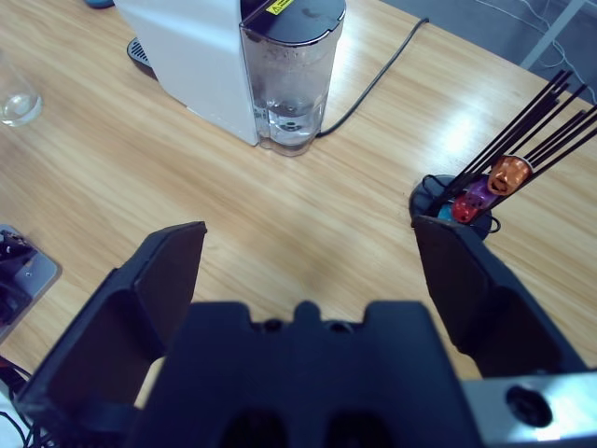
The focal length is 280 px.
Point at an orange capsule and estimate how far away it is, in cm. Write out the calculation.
Location: (510, 170)
Edge pixels: (495, 164), (519, 185)
Apparent size = √((519 - 495)² + (185 - 164)²) = 32 px
True size ≈ 2.8 cm
Depth = focal length · true size / apparent size = 280 · 2.8 / 32 = 24.5 cm
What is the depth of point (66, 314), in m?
0.312
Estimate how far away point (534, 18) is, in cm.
180.8
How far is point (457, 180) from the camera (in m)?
0.317
